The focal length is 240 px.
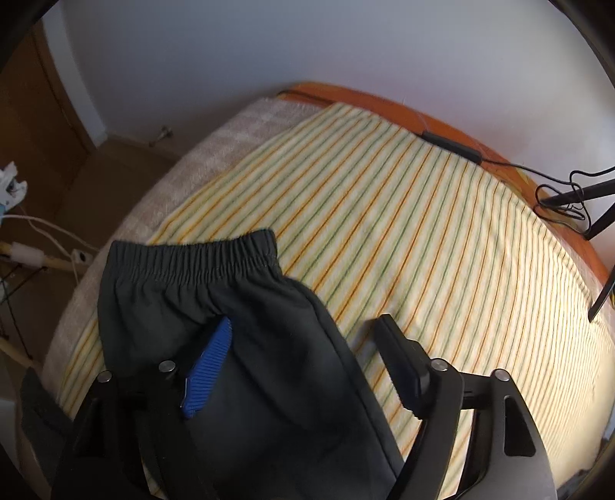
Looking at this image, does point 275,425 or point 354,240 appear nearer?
point 275,425

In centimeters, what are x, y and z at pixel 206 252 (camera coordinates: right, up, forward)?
(-6.2, 0.2, 14.2)

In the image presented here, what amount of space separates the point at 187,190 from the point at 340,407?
0.618ft

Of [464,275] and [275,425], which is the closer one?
[275,425]

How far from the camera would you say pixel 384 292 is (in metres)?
0.129

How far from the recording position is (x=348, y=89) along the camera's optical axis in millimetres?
274

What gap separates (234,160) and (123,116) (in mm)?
954

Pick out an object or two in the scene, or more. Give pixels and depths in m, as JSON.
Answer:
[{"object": "striped bed sheet", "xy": [422, 238], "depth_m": 0.144}, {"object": "dark grey pants", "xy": [246, 345], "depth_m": 0.121}]

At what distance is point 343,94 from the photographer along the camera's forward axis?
26.0cm

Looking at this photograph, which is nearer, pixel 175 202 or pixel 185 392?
pixel 185 392

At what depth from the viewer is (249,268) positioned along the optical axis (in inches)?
5.38

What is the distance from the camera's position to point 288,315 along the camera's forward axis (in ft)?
0.403

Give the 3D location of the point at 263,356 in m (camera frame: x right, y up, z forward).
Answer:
(-0.021, -0.054, 0.119)

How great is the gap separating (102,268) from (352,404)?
0.683ft

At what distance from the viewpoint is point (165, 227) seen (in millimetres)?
155

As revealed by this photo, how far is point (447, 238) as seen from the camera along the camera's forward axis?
0.144 meters

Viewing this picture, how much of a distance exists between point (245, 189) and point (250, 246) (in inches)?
2.04

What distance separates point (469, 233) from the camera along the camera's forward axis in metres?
0.144
